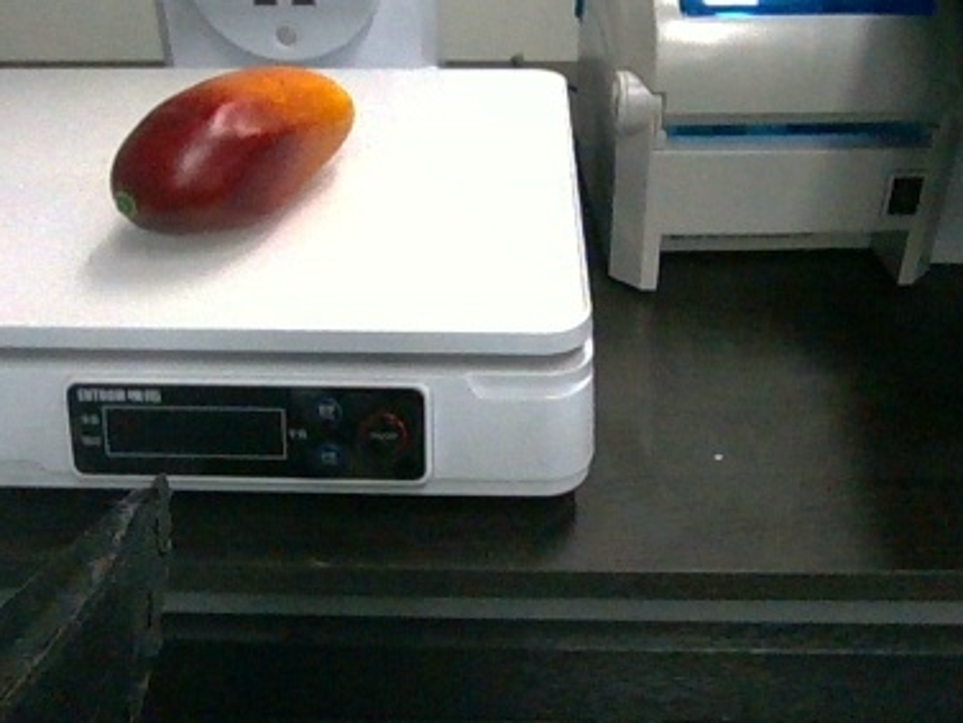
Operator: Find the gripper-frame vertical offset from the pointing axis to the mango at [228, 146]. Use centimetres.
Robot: In the gripper frame, the vertical correction needed to align with the mango at [228, 146] is 8.4cm down.
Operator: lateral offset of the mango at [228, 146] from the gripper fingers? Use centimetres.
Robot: Best guess: 11.2cm to the left.
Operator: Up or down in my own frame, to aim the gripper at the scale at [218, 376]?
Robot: To aim directly at the scale at [218, 376], the end effector must shift, in its own frame, down.
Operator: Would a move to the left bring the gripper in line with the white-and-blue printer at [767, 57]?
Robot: nope
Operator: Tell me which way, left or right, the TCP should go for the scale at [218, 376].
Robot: My answer: left.
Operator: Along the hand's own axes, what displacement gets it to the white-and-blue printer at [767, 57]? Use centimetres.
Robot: You'd move 12.2cm to the right, 8.4cm down and 40.9cm forward.
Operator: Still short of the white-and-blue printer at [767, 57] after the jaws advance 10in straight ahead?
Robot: yep
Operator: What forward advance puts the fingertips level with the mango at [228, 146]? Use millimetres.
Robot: Looks like 295mm.
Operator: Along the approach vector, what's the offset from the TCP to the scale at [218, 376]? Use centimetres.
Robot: It's 22.7cm.
